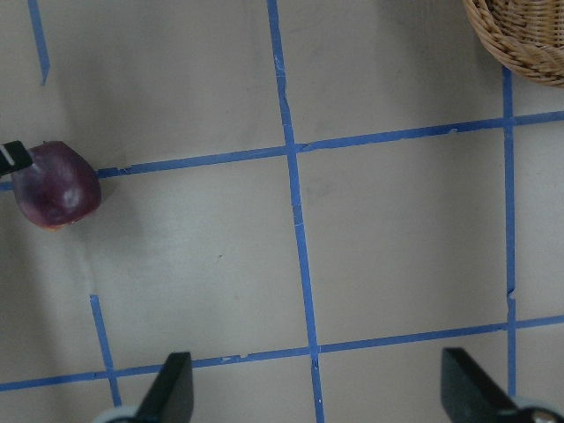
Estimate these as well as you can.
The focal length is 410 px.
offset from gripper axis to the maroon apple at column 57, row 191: left: 23.1cm; up: 5.4cm
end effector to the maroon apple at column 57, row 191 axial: 23.5cm
